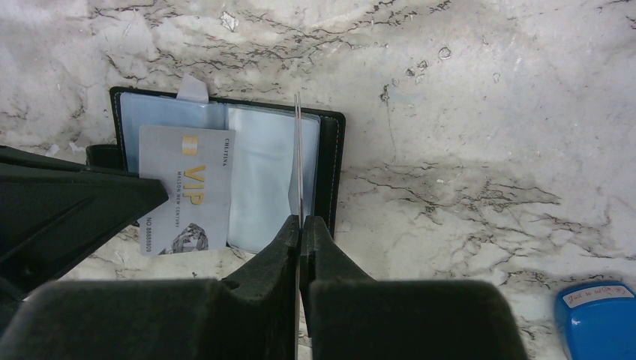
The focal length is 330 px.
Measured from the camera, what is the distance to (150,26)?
0.20m

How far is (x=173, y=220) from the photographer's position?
8.04 inches

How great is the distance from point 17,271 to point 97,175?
5.7cm

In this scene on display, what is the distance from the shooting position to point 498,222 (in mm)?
185

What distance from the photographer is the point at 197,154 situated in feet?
0.64

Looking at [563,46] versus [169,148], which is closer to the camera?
[563,46]

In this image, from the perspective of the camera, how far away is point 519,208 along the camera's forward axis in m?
0.18

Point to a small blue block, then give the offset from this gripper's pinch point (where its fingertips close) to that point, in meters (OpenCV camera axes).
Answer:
(597, 319), offset (0.153, 0.054, 0.020)

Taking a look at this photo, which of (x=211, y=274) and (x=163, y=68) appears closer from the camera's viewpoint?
(x=163, y=68)

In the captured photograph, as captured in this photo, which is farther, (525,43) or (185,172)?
(185,172)

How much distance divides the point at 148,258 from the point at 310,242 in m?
0.21

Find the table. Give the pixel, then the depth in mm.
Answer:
(487, 113), 169 mm

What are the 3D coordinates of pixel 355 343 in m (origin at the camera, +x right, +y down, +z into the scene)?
(0.003, 0.015, 0.030)

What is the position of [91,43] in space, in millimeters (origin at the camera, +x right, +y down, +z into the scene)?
(-152, -92, 212)

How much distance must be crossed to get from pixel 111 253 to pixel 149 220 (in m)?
0.11

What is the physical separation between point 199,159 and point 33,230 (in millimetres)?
87

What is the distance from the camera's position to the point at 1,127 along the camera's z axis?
0.26 metres

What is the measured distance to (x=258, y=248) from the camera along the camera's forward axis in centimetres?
22.2

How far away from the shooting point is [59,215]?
0.532 feet

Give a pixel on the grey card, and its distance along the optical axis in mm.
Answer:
(184, 187), 200 mm
